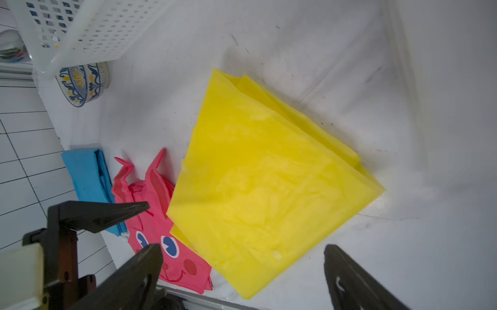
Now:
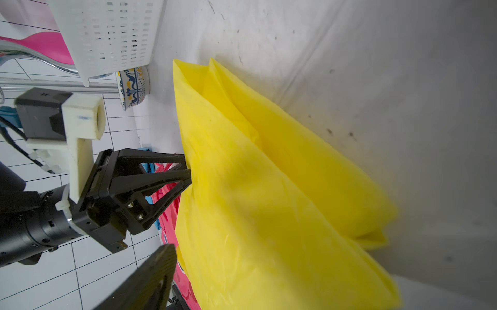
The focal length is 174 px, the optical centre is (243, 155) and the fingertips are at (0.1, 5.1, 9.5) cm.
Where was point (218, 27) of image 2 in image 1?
[242, 55]
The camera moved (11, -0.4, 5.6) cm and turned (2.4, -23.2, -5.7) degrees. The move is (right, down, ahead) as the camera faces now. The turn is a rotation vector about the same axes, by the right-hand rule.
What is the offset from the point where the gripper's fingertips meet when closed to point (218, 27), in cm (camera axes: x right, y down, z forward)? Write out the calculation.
In image 1: (242, 55)
Lens distortion: small
Corrected for the turn = (242, 55) rotated by (-2.4, 23.2, 5.7) degrees = (326, 60)
Disparity in x = 326 - 218 = 108 px
Pixels from centre = 326 - 243 = 83 px
Depth = (focal length * move right - pixels from centre * move ahead) / disparity = (174 * 11 - 83 * 5.6) / 108 = (1914 - 464.8) / 108 = 1449.2 / 108 = 13.4 cm
Right of the camera ~ -1.9 cm
Down from the camera ~ -9.2 cm
From the fingertips = (right, down, depth) - fingertips = (-1.9, -9.2, 13.4) - (0.1, 5.1, 9.5) = (-2.0, -14.3, 3.9) cm
Would closing now pinch that exact spot? no
